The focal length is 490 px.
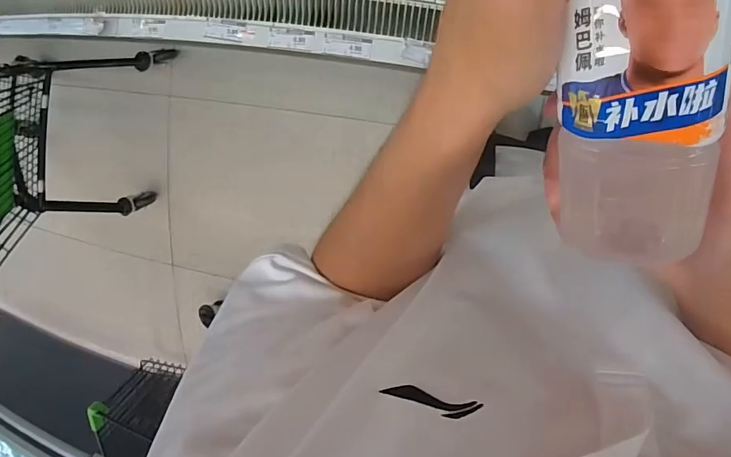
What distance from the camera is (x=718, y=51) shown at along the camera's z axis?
112 millimetres

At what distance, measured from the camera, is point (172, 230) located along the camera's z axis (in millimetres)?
1643

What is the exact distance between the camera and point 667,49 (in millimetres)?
118

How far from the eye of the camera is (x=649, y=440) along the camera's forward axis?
0.198m

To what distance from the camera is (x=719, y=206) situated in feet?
0.549

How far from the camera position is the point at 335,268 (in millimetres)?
317

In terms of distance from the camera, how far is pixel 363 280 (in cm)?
30.2

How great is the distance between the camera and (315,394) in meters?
0.216
